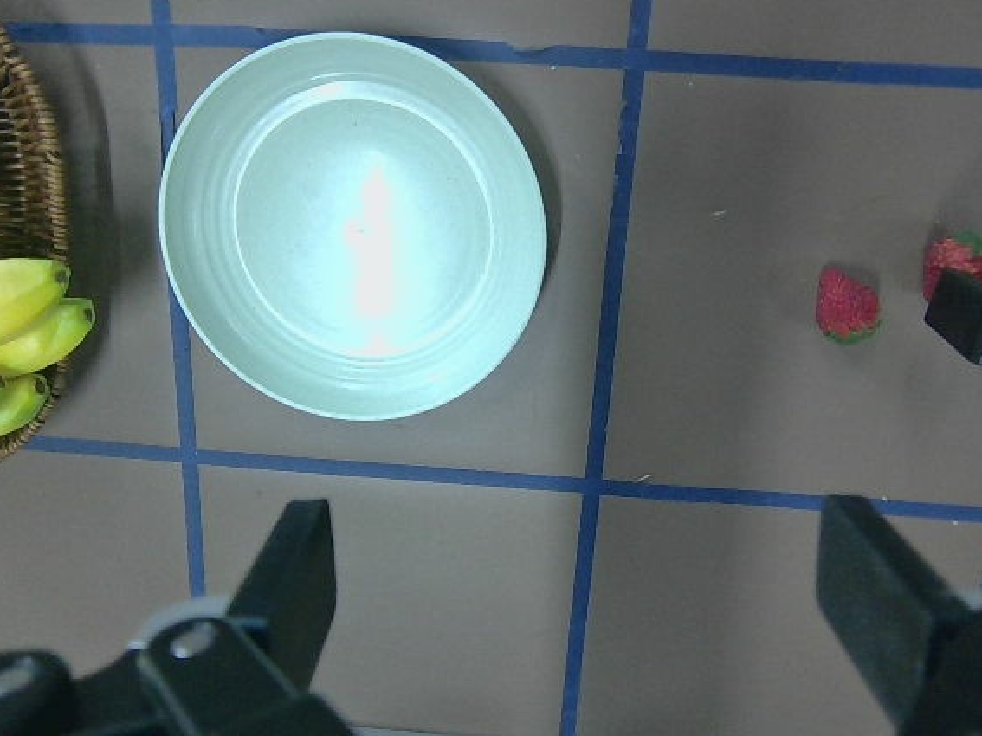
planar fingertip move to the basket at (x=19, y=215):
0.282 m to the left, then 0.036 m up
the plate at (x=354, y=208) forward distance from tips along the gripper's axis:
0.275 m
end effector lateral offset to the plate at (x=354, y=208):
0.102 m to the left
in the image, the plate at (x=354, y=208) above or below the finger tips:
above
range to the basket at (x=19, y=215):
0.430 m
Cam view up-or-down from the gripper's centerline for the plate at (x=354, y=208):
up
